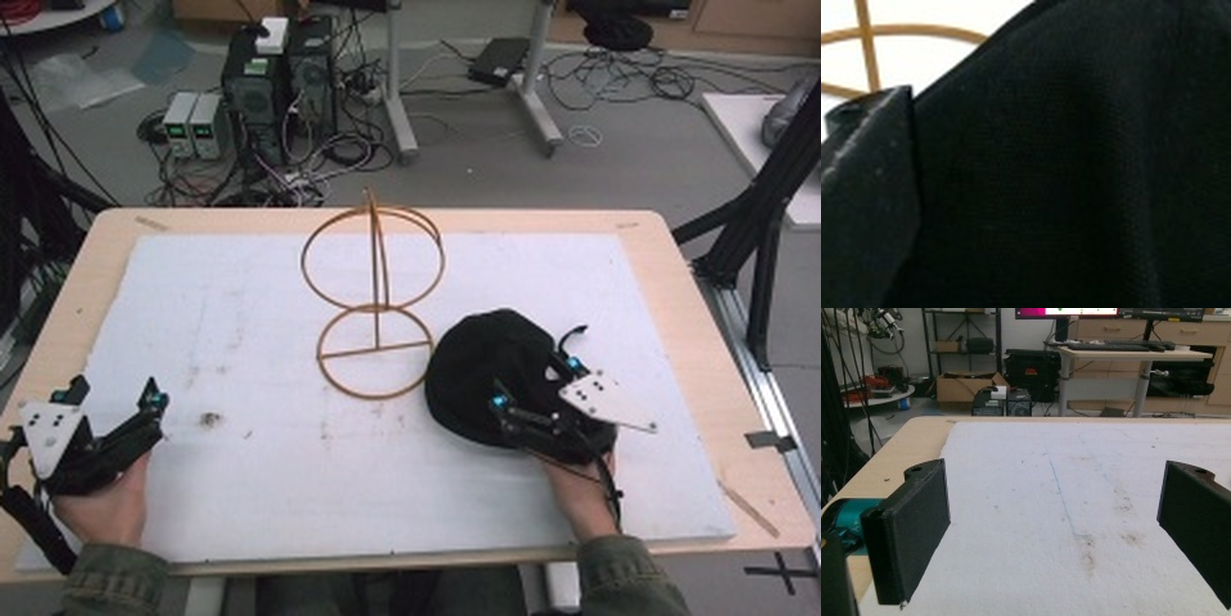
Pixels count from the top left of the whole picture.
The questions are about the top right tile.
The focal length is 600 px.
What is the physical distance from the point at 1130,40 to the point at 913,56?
235mm

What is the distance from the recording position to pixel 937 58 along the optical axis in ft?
1.069

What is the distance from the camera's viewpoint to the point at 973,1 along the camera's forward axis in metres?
0.393

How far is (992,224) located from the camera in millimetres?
119

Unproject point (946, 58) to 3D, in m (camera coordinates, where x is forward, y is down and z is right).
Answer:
(0.325, -0.052, -0.042)

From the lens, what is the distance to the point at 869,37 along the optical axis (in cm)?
27.1

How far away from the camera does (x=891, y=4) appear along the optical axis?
1.283 feet

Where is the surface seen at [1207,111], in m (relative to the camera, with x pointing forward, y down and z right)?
(0.115, -0.008, 0.036)

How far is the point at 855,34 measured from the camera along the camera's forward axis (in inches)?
13.65

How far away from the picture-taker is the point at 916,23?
365 millimetres

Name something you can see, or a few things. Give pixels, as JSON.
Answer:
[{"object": "cap", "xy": [1152, 194]}]

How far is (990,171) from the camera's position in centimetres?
11.7

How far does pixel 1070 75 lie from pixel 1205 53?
2.8 centimetres
